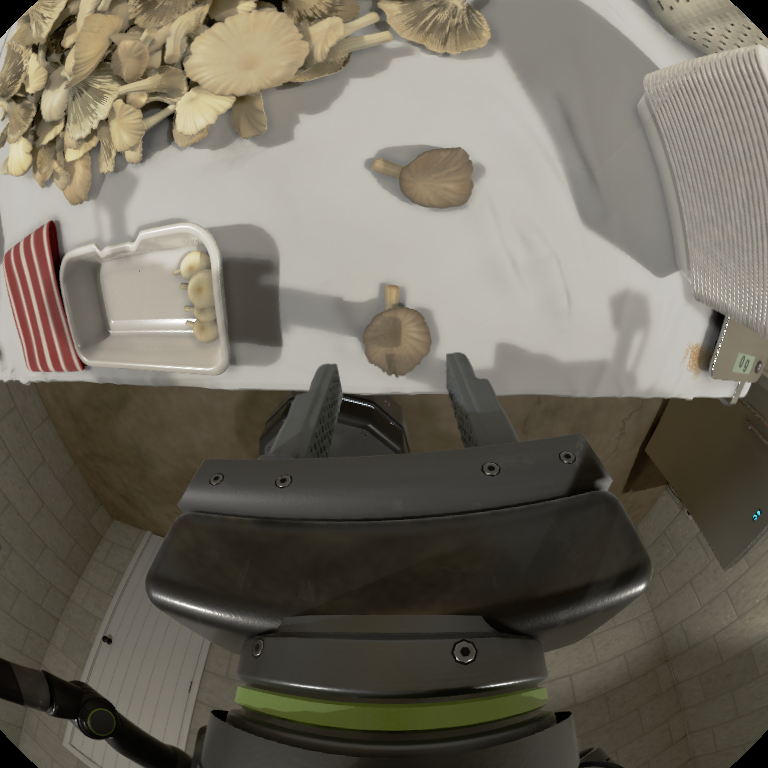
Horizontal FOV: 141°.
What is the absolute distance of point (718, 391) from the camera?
224 millimetres

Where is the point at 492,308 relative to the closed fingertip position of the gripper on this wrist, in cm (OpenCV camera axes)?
(6.9, -4.6, 3.4)

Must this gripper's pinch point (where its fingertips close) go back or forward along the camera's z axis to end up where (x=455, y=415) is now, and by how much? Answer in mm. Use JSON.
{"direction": "back", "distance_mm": 26}

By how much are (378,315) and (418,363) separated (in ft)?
0.15

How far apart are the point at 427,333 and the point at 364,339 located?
41mm

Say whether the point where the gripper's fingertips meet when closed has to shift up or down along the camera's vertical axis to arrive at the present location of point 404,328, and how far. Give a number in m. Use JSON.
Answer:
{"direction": "up", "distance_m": 0.029}

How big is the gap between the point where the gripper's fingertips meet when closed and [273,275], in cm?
10.5

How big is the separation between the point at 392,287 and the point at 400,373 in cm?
5.9

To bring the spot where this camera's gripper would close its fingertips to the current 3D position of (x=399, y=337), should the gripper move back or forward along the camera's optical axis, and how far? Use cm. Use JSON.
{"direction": "forward", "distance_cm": 2.8}

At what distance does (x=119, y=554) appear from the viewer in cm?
157.6

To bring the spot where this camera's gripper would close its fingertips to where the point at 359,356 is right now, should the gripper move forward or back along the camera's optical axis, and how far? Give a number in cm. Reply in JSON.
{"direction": "forward", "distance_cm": 4.8}

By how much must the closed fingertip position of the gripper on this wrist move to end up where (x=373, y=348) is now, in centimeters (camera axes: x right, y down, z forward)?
(-1.1, -1.8, 3.6)

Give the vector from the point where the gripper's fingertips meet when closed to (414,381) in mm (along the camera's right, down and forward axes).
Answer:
(18, 3, 63)

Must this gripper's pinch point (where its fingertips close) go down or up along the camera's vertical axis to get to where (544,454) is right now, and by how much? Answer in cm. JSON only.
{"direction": "down", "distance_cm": 2.2}

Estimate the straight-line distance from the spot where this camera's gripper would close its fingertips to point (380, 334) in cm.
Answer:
3.8

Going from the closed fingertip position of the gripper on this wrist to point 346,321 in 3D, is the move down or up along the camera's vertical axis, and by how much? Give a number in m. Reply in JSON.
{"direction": "up", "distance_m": 0.036}

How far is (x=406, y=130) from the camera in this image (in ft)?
0.46

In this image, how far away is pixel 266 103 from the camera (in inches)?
5.08

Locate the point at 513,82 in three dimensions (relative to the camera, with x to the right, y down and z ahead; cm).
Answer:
(8.2, -19.0, 11.8)

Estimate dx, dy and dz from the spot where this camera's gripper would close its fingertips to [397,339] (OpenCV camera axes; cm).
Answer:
(0.4, -2.3, 2.9)
